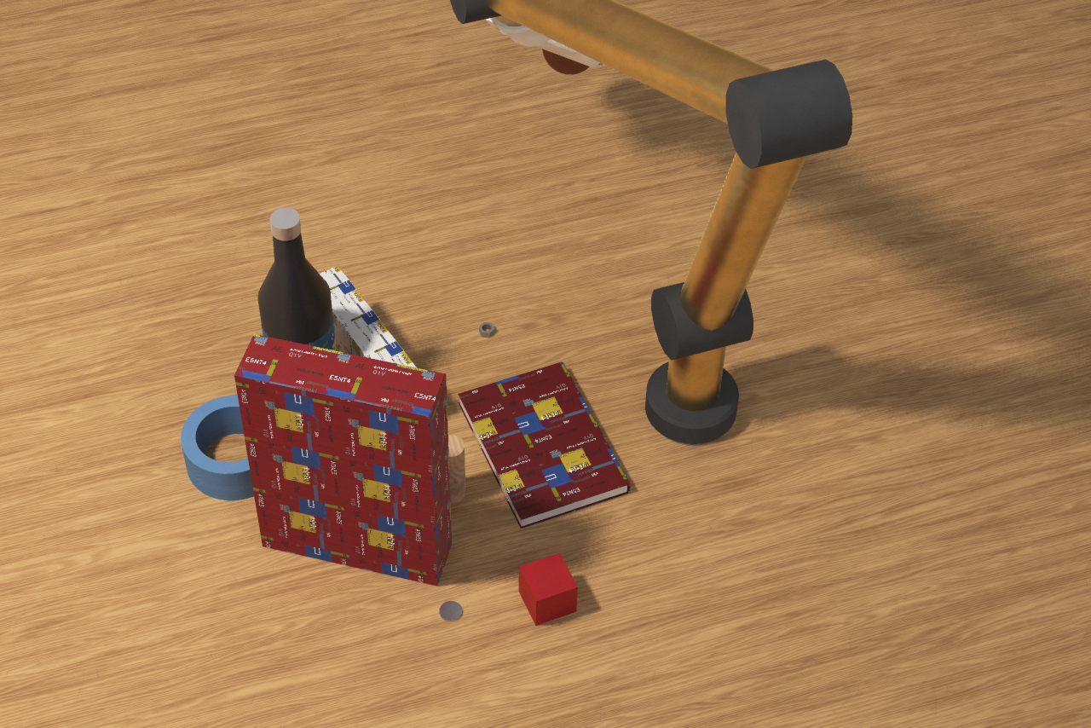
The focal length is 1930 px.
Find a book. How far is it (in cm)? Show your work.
Pixel: (543, 444)
Endpoints: (491, 469), (593, 418)
Size in pixels = sqrt((593 - 491)^2 + (469 - 418)^2) = 114 px
True size ≈ 13.1 cm
Depth = focal length * true size / size in pixels = 1930 * 13.1 / 114 = 221.8 cm
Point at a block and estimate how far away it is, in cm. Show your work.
Pixel: (547, 589)
Endpoints: (538, 560), (558, 617)
Size in pixels = sqrt((558 - 538)^2 + (617 - 560)^2) = 60 px
True size ≈ 6.2 cm
Depth = focal length * true size / size in pixels = 1930 * 6.2 / 60 = 199.4 cm
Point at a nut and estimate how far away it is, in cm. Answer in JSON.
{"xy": [487, 332], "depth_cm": 223.2}
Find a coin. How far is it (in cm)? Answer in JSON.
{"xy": [451, 610], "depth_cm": 199.4}
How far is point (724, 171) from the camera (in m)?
2.423
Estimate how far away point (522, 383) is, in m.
2.173
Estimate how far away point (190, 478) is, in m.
2.095
